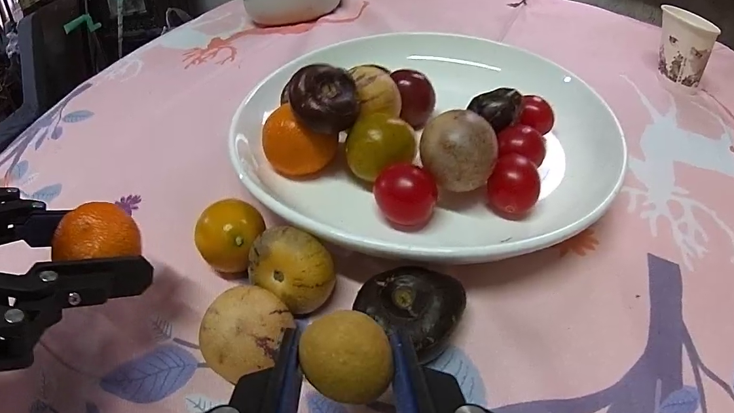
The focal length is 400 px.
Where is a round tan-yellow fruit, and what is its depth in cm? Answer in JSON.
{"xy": [345, 353], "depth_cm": 10.5}
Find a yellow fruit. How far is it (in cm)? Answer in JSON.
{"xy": [290, 264], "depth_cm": 17.2}
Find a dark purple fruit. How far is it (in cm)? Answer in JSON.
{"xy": [323, 93], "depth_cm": 20.3}
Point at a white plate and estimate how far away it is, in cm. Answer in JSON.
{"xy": [585, 164], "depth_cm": 22.0}
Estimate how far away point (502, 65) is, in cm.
29.7
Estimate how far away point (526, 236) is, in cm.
18.9
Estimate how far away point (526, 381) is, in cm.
15.1
